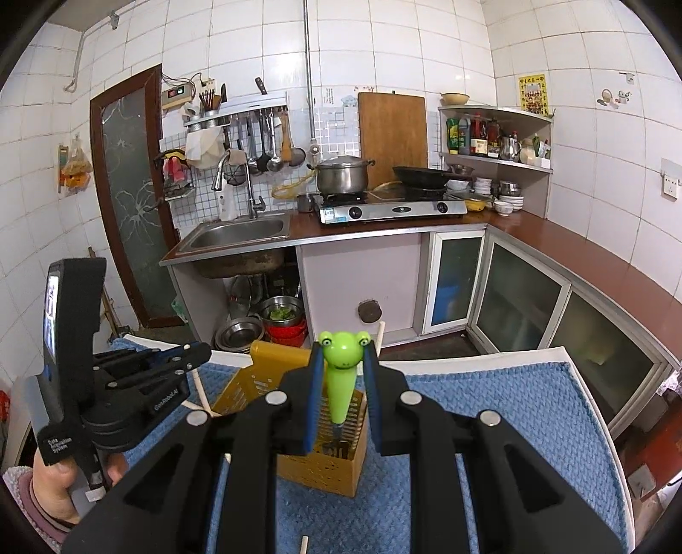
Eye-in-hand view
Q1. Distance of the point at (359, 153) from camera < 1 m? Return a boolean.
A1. false

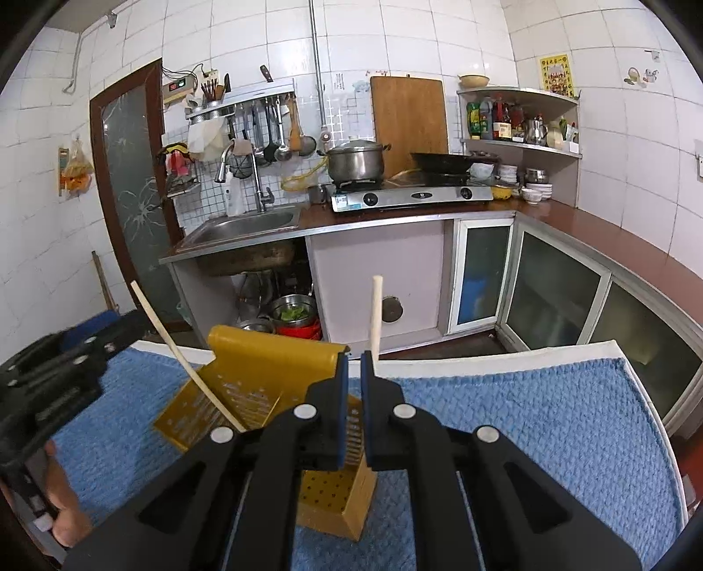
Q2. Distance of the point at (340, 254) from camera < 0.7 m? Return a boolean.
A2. false

